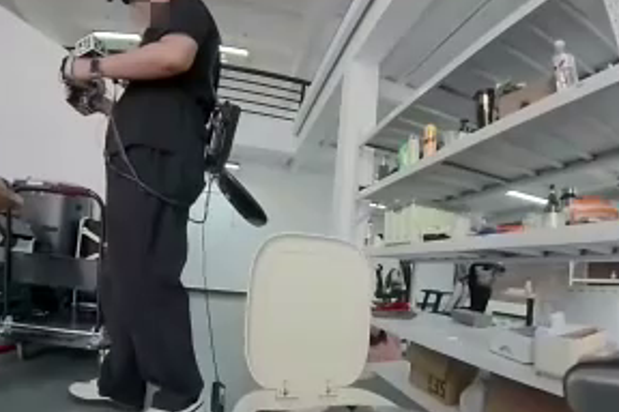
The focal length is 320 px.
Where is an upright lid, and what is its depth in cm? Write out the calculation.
Pixel: (306, 316)
Opposite edges: (246, 315), (370, 315)
Span in pixels = 370 - 246 = 124 px
True span: about 18.4 cm
Distance from the camera = focal length * true span / span in pixels = 320 * 18.4 / 124 = 47.5 cm
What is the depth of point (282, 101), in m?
4.555
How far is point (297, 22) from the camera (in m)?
5.473
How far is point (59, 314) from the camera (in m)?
1.513
